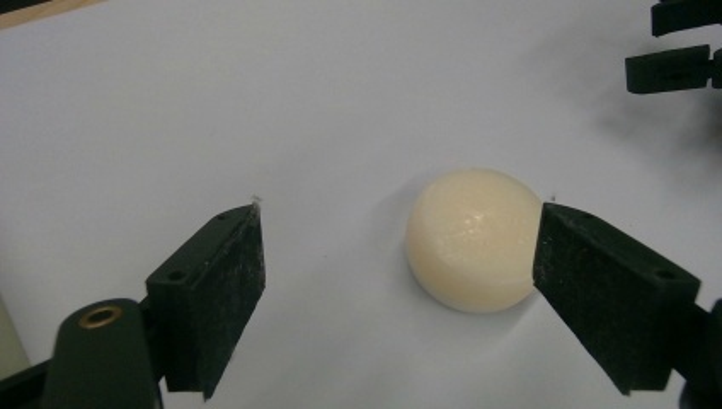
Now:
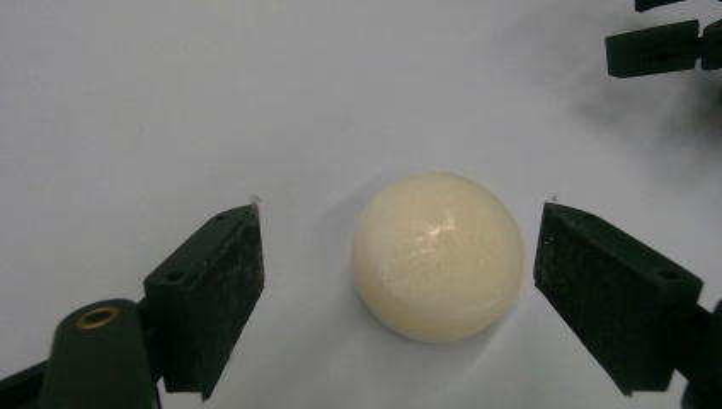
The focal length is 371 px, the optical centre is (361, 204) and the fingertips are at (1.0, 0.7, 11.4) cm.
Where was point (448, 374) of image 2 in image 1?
[487, 341]
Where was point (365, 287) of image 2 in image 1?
[419, 259]
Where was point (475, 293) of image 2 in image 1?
[515, 267]
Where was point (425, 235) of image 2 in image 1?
[472, 218]
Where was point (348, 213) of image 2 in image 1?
[399, 203]
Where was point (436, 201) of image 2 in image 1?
[480, 192]
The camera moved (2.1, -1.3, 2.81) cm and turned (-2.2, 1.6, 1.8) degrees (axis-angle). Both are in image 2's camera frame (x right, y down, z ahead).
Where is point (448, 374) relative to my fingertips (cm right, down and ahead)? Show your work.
Match in image 1: (487, 341)
Lens distortion: small
Corrected for the turn = (487, 341) rotated by (2.2, -1.6, -1.8) degrees = (478, 320)
Parallax in y = 320 - 374 = -54 px
Pixels from centre = 320 - 204 = 116 px
Depth = (focal length · move down - pixels from centre · move ahead) / parallax = (371 · (-1.3) - 116 · 2.81) / (-54) = (-482.3 - 325.96) / (-54) = -808.26 / (-54) = 15.0 cm
Right of the camera = (x - centre x) · depth / focal length = (448 - 361) · 15.0 / 371 = 3.5 cm
Down from the camera = (y - centre y) · depth / focal length = (374 - 204) · 15.0 / 371 = 6.9 cm
Offset = (right, down, depth) - fingertips = (3.5, 6.9, 15.0) - (1.0, 0.7, 11.4) = (2.5, 6.2, 3.6) cm
Is that point where the fingertips would close? no
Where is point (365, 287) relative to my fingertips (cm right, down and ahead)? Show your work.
Match in image 1: (419, 259)
Lens distortion: small
Corrected for the turn = (419, 259) rotated by (2.2, -1.6, -1.8) degrees = (410, 243)
Parallax in x = 410 - 365 = 45 px
Pixels from centre = 410 - 361 = 49 px
Depth = (focal length · move right - pixels from centre · move ahead) / parallax = (371 · 2.1 - 49 · 2.81) / 45 = (779.1 - 137.69) / 45 = 641.41 / 45 = 14.3 cm
Right of the camera = (x - centre x) · depth / focal length = (365 - 361) · 14.3 / 371 = 0.2 cm
Down from the camera = (y - centre y) · depth / focal length = (287 - 204) · 14.3 / 371 = 3.2 cm
Offset = (right, down, depth) - fingertips = (0.2, 3.2, 14.3) - (1.0, 0.7, 11.4) = (-0.8, 2.5, 2.9) cm
Is that point where the fingertips would close? no
